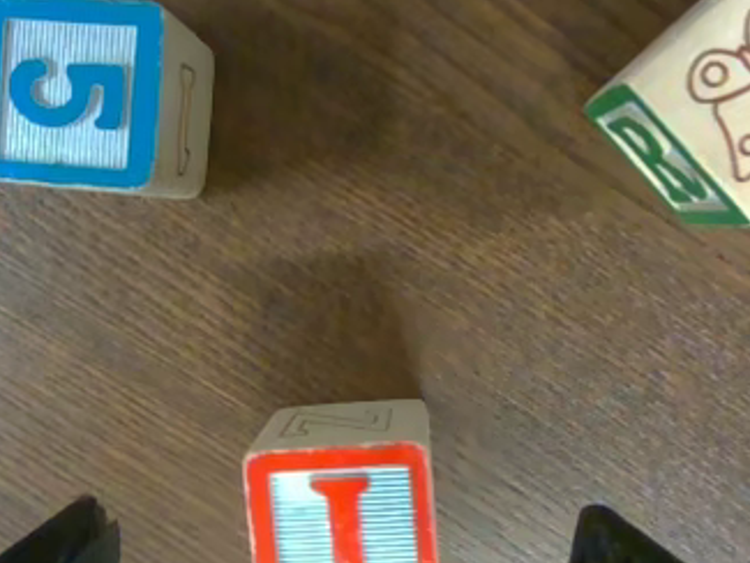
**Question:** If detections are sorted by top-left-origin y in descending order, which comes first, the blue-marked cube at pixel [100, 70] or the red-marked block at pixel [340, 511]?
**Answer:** The red-marked block

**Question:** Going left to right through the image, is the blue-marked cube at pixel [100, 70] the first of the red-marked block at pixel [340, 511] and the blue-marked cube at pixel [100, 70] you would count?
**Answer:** Yes

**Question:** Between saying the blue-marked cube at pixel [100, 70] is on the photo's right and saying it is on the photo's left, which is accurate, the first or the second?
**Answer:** The second

